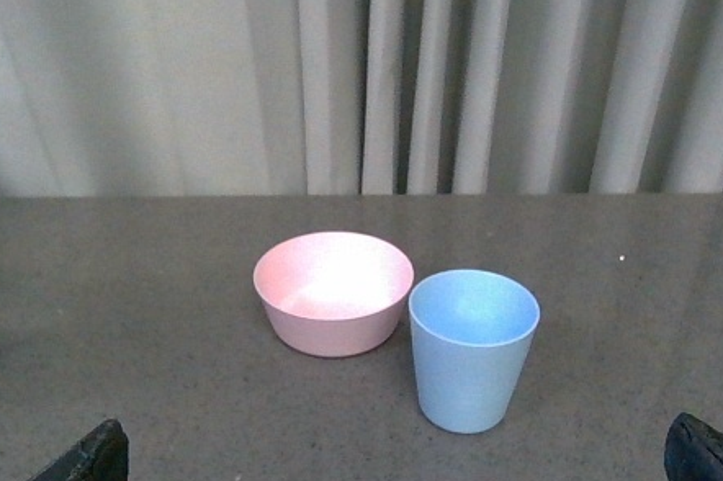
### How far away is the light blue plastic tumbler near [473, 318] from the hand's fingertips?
Approximately 33.7cm.

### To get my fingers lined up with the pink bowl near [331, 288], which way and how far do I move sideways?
Left 1.7cm.

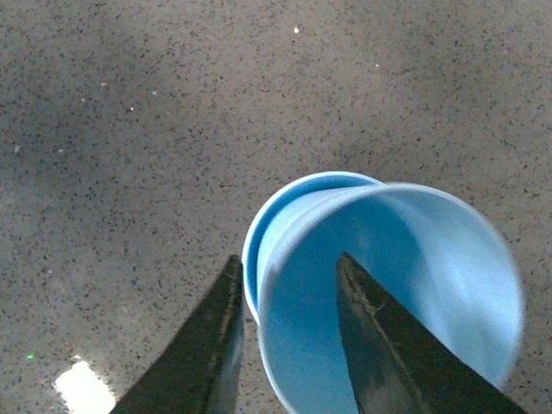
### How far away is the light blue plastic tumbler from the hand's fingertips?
Approximately 7.2cm.

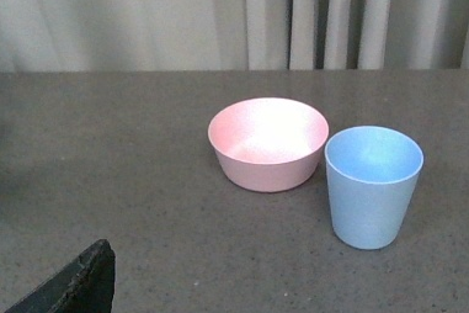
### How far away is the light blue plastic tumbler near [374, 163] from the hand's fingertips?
Approximately 33.7cm.

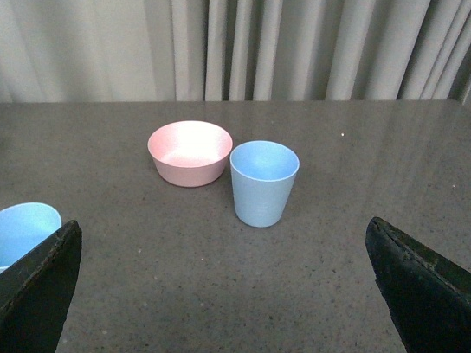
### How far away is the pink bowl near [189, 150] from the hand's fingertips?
Approximately 44.1cm.

